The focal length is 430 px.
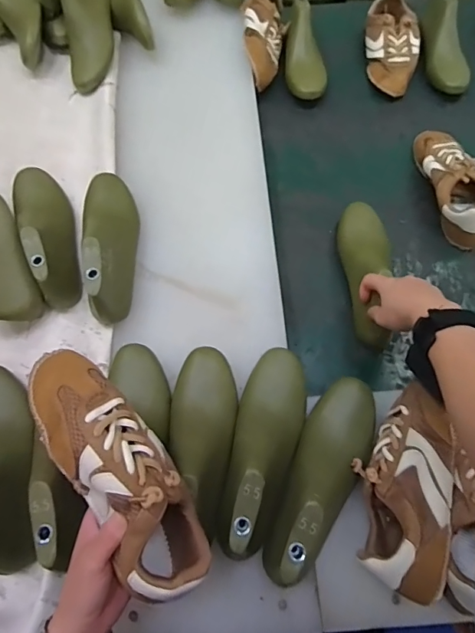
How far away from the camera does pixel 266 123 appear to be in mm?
759

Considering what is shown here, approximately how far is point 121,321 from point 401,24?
2.463ft

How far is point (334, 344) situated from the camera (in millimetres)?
608

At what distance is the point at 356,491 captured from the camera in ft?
1.580

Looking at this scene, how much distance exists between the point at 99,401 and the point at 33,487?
0.146m

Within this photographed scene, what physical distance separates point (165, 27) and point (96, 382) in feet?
2.385

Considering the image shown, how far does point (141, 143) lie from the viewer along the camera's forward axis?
0.690 m

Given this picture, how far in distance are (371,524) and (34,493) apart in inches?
13.60

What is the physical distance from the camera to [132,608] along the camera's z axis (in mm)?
446

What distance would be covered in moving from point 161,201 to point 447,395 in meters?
0.473

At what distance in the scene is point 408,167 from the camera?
28.90 inches

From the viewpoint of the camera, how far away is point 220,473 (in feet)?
1.576

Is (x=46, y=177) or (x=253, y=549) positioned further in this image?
(x=46, y=177)

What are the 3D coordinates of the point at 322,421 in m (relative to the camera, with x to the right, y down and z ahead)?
(0.096, 0.118, 0.483)

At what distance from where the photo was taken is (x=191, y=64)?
0.757 m

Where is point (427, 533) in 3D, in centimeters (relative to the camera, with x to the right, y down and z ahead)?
(18.0, 20.5, 40.8)

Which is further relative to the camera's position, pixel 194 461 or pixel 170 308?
pixel 170 308

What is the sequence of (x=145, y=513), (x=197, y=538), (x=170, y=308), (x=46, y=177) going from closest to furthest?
(x=145, y=513), (x=197, y=538), (x=170, y=308), (x=46, y=177)

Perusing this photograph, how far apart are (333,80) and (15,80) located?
1.923 feet

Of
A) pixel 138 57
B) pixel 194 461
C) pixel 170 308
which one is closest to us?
pixel 194 461

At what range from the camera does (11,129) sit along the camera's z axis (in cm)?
73.3

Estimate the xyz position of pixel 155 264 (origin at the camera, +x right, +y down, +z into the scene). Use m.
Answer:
(-0.117, -0.075, 0.613)
